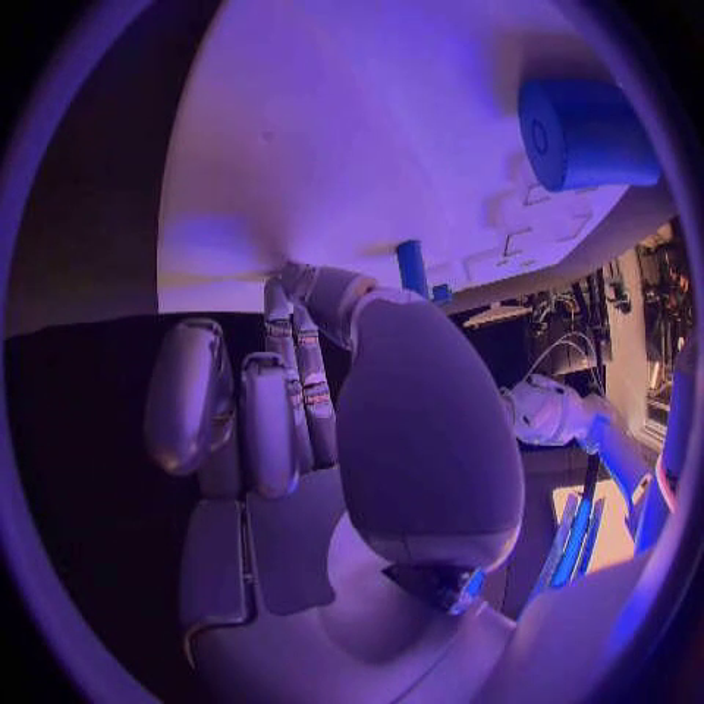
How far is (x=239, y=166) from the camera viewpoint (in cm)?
4.9

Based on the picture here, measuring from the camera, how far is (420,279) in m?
0.11

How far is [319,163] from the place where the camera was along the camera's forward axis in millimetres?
58

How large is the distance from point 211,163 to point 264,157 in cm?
1.8

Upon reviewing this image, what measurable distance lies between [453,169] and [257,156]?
8.2cm

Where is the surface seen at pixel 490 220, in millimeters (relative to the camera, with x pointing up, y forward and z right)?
(75, 108, 102)

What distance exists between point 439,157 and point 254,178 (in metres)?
0.07

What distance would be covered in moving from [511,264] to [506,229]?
131mm

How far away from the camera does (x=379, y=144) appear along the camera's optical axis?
0.177ft

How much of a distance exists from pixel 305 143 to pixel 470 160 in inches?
2.78

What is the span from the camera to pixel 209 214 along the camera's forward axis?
0.06 meters

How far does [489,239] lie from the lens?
0.14m

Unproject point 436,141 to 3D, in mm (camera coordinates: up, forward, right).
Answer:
(65, 55, 34)

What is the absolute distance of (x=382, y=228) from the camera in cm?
10.5

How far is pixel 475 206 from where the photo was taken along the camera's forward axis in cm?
9.4

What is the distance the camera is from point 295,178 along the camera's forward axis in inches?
2.43

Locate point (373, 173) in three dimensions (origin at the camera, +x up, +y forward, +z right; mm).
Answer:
(57, 67, 10)

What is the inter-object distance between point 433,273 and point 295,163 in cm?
18.6
